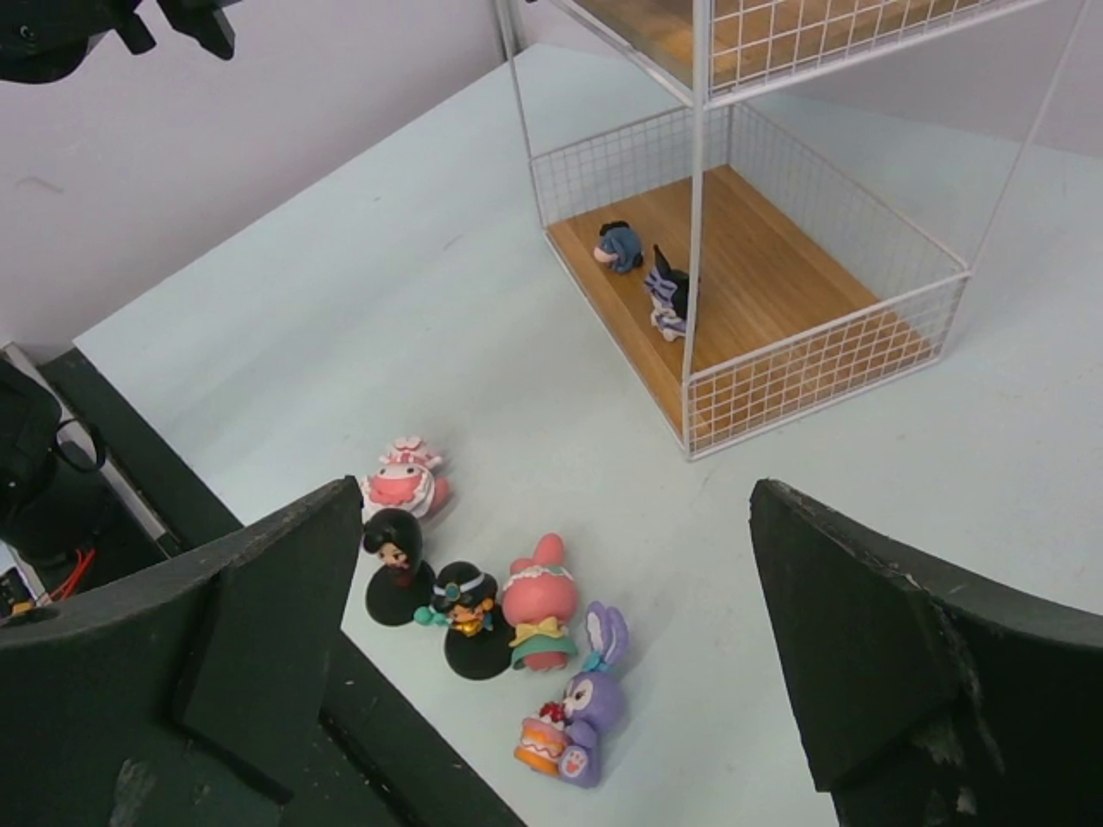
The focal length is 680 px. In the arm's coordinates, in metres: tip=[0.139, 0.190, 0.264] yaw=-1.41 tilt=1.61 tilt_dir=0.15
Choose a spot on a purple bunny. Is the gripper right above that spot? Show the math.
Purple bunny: at (595, 705)
Going straight down, the gripper lands at: (654, 781)
Error right in the image ≈ -0.024 m
Error up in the image ≈ 0.028 m
Image right, in the arm's axes = (cos(yaw), sin(yaw)) = (cos(-1.41), sin(-1.41)) = (0.160, -0.987)
Image up, in the arm's axes = (-sin(yaw), cos(yaw)) = (0.987, 0.160)
Move = error right × image right + error up × image up = -0.024 × (0.160, -0.987) + 0.028 × (0.987, 0.160) = (0.024, 0.028) m
Target = tip + move = (0.139, 0.190) + (0.024, 0.028) = (0.163, 0.218) m
Distance to move = √(0.024² + 0.028²) = 0.037 m
Lined up (within 0.02 m)? 0.037 ≥ 0.02, so no
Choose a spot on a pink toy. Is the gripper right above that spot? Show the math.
Pink toy: at (542, 593)
Going straight down, the gripper lands at: (654, 781)
Error right in the image ≈ -0.051 m
Error up in the image ≈ 0.089 m
Image right, in the arm's axes = (cos(yaw), sin(yaw)) = (cos(-1.41), sin(-1.41)) = (0.160, -0.987)
Image up, in the arm's axes = (-sin(yaw), cos(yaw)) = (0.987, 0.160)
Move = error right × image right + error up × image up = -0.051 × (0.160, -0.987) + 0.089 × (0.987, 0.160) = (0.080, 0.065) m
Target = tip + move = (0.139, 0.190) + (0.080, 0.065) = (0.219, 0.255) m
Distance to move = √(0.080² + 0.065²) = 0.103 m
Lined up (within 0.02 m)? 0.103 ≥ 0.02, so no
